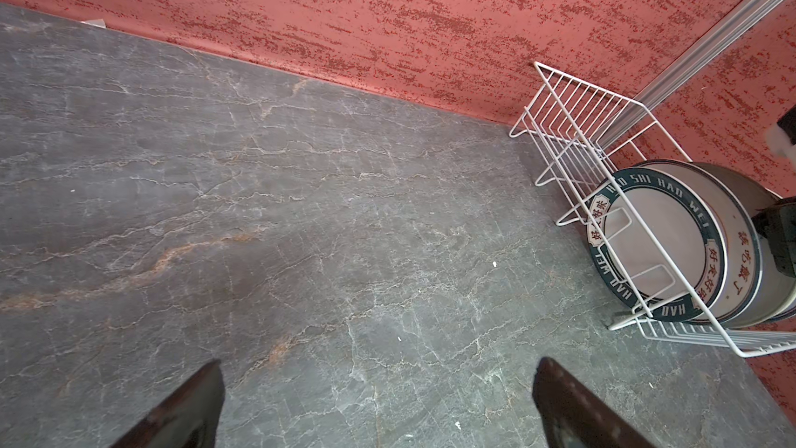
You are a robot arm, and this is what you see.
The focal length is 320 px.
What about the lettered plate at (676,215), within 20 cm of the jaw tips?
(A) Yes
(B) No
B
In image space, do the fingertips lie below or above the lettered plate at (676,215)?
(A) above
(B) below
B
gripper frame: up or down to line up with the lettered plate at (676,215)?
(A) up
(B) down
B
